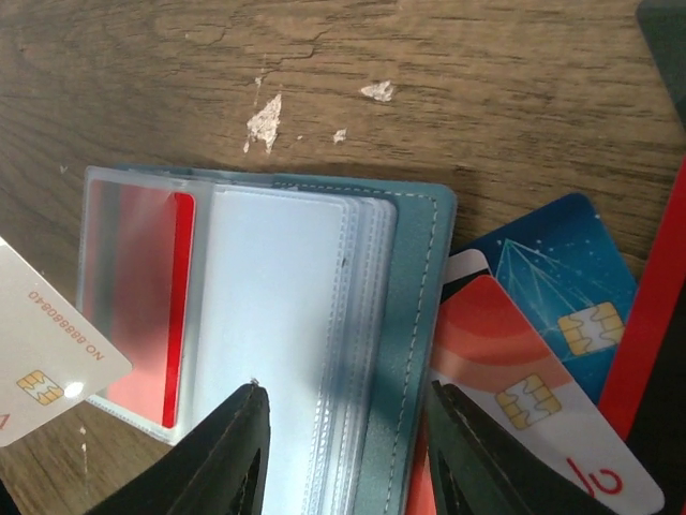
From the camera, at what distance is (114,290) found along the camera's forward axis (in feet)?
0.517

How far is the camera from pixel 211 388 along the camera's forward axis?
0.131 metres

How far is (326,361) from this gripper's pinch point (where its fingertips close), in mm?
15

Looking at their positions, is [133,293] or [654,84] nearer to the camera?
[654,84]

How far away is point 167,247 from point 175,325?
2.7 cm

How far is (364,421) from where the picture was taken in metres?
0.103

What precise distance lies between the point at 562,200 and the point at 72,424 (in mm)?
250

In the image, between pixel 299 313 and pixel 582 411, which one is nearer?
pixel 582 411

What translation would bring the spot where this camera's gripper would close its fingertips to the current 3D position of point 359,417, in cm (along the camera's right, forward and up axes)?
(0.3, 0.8, -0.5)

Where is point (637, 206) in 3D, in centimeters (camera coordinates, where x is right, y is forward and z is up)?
(5.8, 8.1, 1.0)

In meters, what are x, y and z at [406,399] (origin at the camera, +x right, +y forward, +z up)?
(0.015, 0.098, -0.033)

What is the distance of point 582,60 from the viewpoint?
86 mm

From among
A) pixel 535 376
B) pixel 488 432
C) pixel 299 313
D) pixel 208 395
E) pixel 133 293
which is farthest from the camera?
pixel 133 293

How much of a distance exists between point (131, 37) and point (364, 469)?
0.198 meters

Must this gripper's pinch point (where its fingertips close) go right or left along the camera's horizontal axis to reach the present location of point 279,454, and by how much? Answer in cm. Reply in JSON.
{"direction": "left", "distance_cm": 1.9}

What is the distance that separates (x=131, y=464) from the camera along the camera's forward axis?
7.30 inches

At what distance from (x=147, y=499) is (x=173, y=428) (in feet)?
0.358

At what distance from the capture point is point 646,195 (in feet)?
0.262

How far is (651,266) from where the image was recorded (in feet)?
0.258

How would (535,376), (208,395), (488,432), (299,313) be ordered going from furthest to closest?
(208,395)
(299,313)
(535,376)
(488,432)

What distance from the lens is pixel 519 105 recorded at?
0.305 ft

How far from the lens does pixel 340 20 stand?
12.1 cm

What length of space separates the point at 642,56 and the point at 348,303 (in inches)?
3.11

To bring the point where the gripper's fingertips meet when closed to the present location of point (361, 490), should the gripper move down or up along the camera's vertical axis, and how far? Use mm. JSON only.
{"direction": "down", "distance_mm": 24}

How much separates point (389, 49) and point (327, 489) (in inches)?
4.60

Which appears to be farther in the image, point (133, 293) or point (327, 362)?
point (133, 293)

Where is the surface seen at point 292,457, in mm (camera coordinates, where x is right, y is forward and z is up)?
(-13, 113, -54)
